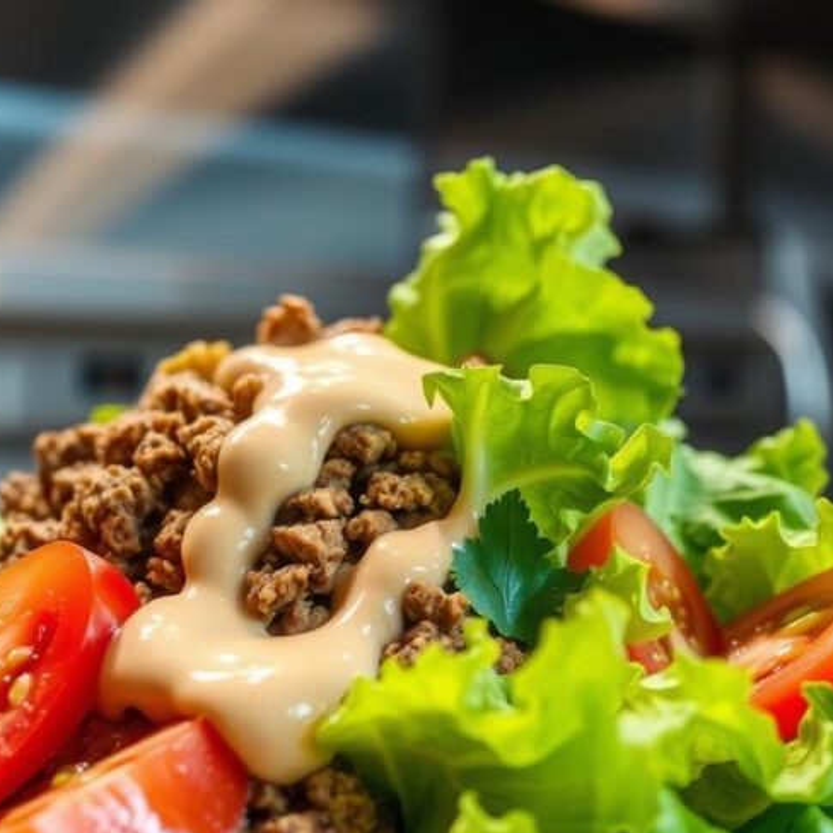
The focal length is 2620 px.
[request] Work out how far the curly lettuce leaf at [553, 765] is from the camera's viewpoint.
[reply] 39.0 centimetres
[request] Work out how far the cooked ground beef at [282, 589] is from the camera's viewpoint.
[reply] 43.2 centimetres
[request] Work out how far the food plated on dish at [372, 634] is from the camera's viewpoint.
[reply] 42.9 centimetres
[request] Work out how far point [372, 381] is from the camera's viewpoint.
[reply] 46.5 centimetres
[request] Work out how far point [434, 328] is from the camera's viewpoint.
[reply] 56.8 centimetres
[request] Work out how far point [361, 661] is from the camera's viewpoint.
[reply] 42.0 centimetres
